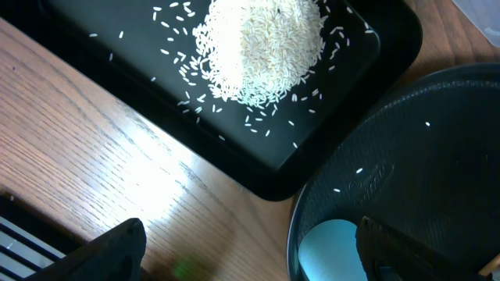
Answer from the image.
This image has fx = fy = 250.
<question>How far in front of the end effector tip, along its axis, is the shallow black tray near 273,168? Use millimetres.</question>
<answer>Looks like 144 millimetres.</answer>
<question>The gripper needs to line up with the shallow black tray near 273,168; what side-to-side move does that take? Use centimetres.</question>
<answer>Just about 2.2 centimetres to the right.</answer>
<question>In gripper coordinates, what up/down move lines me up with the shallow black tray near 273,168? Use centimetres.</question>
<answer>Go 6.3 centimetres down.</answer>
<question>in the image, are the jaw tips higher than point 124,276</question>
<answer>Yes.</answer>
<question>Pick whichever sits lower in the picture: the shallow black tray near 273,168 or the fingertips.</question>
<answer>In the picture, the fingertips appear lower than the shallow black tray near 273,168.</answer>
